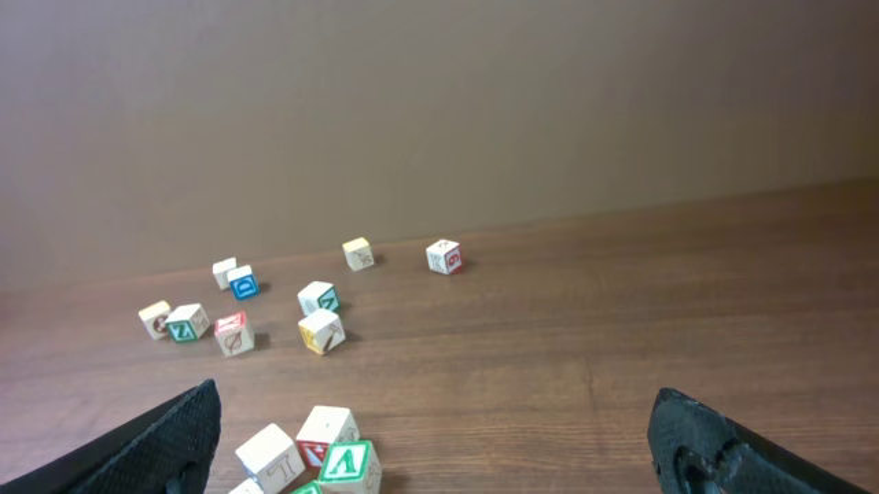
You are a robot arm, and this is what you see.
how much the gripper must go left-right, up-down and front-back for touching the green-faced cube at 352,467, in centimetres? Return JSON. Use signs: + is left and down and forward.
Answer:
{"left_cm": 5.2, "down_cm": 16.8, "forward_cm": 12.1}
